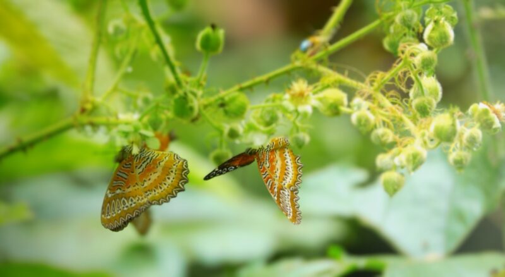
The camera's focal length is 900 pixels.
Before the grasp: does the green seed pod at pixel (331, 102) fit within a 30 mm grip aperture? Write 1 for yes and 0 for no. 1
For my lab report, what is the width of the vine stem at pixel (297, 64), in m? Approx. 0.003 m
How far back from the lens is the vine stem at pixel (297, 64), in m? Approx. 0.403 m
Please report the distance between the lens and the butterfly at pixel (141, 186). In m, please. Approx. 0.354 m
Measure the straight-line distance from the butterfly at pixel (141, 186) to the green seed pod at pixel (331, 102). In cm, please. Approx. 8.8 cm
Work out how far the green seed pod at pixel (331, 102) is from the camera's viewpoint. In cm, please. Approx. 38.0 cm
